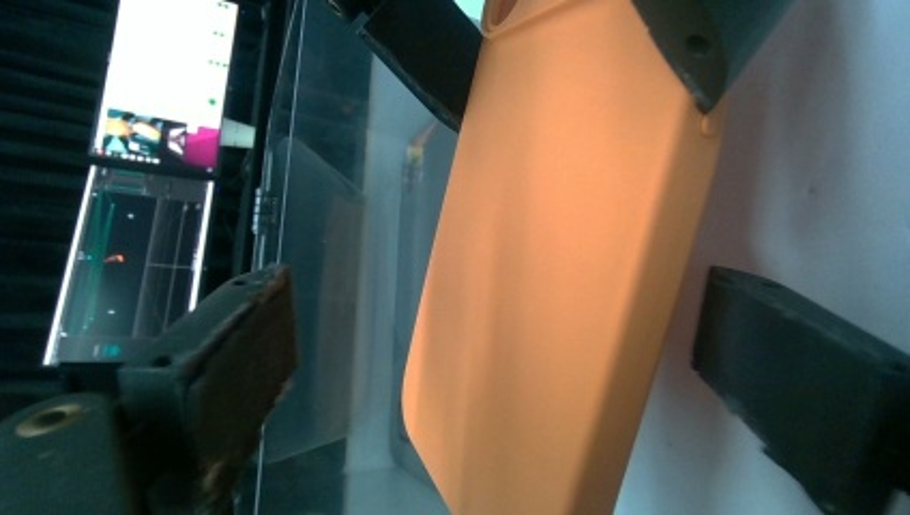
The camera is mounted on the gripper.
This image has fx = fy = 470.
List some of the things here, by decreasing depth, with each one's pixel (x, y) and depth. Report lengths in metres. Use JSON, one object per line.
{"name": "computer monitor", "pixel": [164, 95], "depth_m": 1.420}
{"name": "computer monitor", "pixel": [134, 267], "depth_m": 1.333}
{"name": "clear acrylic panel", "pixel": [355, 177], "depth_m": 0.358}

